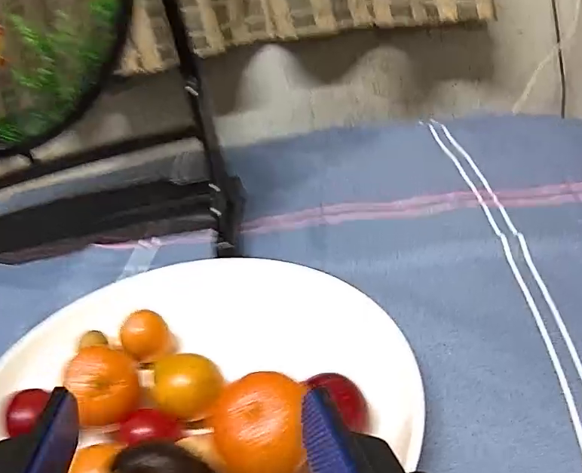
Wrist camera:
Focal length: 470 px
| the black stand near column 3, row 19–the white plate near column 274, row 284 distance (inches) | 12.7 |
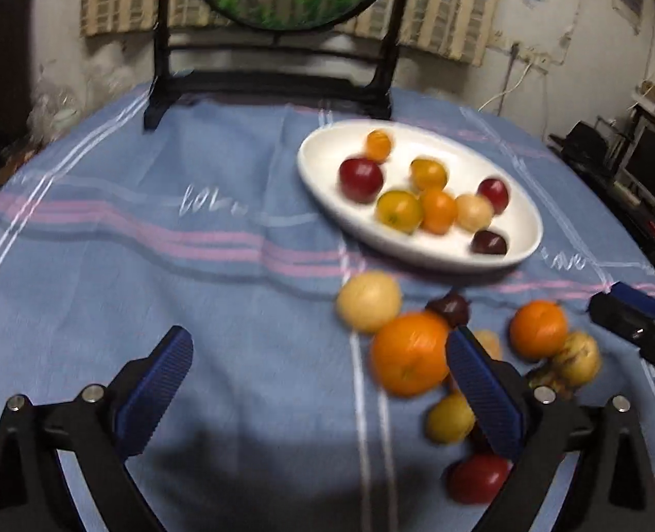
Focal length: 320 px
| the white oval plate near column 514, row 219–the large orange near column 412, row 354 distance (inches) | 9.4 |
